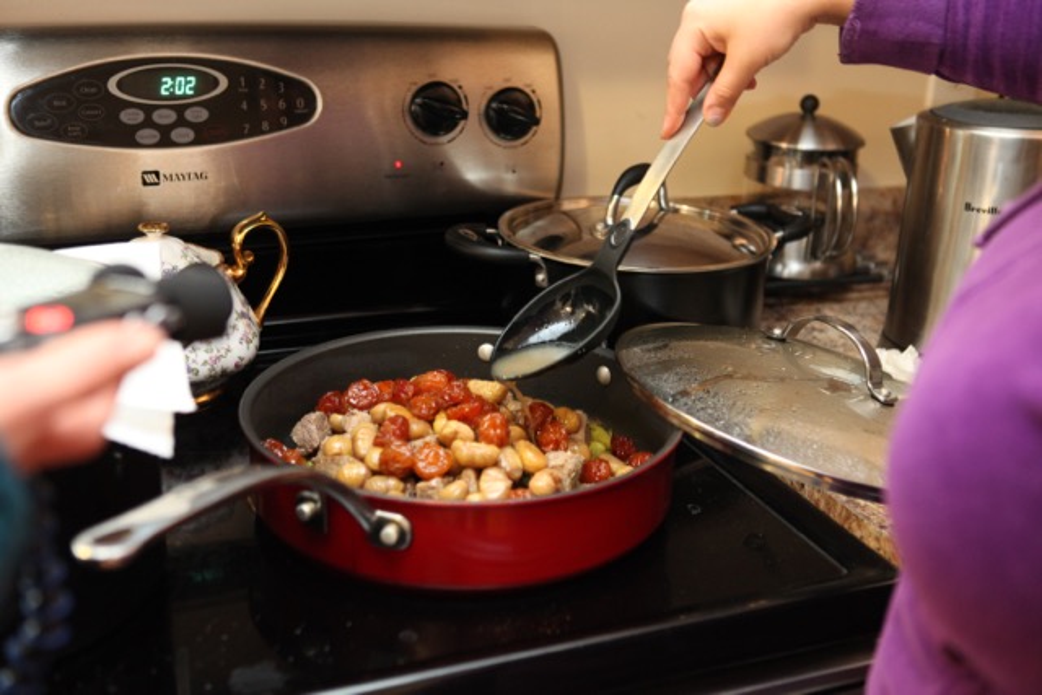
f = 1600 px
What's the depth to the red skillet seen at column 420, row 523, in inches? About 38.3 inches
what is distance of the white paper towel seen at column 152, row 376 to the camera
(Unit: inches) About 34.4 inches
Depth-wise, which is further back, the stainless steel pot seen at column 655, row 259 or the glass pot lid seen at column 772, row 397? The stainless steel pot
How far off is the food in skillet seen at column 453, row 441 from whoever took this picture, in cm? About 108.5 centimeters
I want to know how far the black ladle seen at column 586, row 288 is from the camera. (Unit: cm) About 116.4 centimeters
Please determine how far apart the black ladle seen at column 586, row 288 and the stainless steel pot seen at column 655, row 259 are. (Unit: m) About 0.157 meters
